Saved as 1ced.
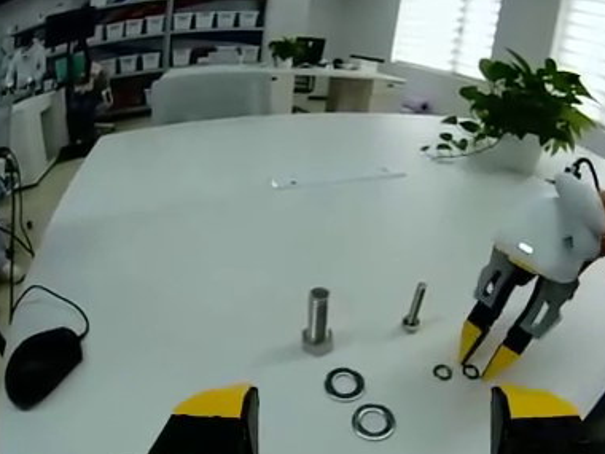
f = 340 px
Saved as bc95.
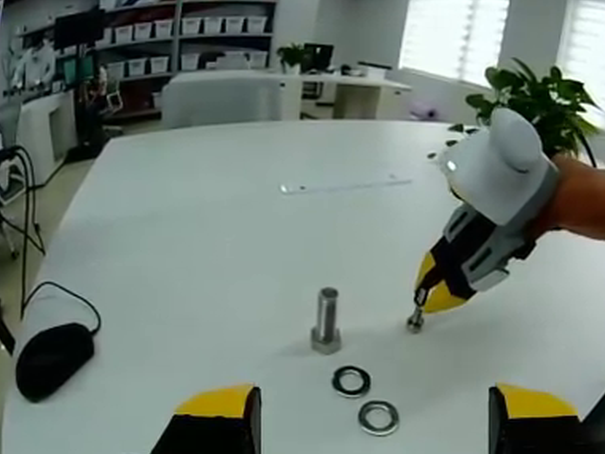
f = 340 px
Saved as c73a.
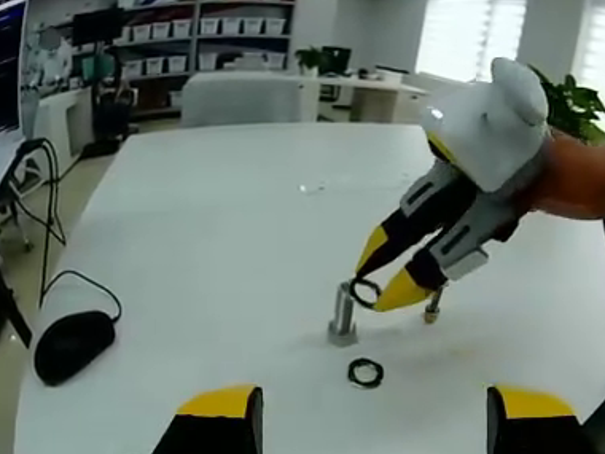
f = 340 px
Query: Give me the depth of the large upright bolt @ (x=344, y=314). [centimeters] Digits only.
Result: 31.8
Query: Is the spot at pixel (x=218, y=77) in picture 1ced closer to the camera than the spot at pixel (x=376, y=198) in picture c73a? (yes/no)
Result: no
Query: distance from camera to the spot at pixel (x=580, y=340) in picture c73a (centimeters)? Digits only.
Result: 31.0
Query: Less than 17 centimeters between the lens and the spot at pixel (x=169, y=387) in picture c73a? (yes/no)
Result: no
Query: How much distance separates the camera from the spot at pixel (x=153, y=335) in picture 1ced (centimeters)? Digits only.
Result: 32.0
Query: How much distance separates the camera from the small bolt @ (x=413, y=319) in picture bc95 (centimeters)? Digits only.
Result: 34.4
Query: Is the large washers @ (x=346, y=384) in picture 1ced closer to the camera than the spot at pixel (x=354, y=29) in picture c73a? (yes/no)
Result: yes
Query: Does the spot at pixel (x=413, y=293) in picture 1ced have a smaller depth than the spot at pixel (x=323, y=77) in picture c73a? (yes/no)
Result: yes
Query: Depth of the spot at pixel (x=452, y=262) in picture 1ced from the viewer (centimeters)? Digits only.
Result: 44.2
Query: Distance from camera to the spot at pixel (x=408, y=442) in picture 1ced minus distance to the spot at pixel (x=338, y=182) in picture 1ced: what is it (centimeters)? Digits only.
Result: -43.7
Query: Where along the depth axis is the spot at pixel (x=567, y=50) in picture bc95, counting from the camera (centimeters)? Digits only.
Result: 182.2
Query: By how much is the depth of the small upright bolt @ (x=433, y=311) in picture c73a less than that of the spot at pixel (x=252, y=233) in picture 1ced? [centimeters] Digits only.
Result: 13.5
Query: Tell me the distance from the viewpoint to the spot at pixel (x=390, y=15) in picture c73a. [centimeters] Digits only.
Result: 434.8
